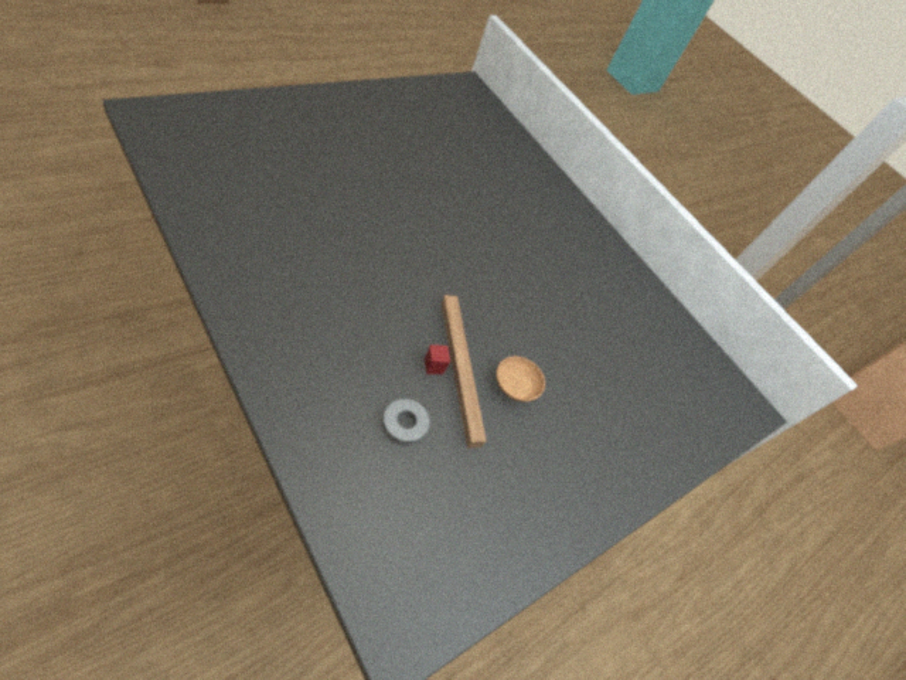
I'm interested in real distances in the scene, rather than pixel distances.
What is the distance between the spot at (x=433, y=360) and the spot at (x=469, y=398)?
0.084m.
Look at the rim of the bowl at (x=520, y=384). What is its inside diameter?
0.083m.
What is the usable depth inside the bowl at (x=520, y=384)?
0.021m.
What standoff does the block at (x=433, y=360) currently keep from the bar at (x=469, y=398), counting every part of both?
0.019m.
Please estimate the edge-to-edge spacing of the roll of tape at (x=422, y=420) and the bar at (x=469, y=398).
0.061m.
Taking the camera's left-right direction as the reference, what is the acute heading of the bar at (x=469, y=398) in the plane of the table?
81°.
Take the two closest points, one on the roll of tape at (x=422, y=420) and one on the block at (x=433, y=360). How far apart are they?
0.068m.
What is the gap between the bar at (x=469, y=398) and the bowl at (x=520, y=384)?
0.042m.
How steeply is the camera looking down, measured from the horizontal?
51°.
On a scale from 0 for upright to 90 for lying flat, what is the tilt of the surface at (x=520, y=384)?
90°.
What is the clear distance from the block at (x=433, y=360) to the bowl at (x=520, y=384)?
0.087m.
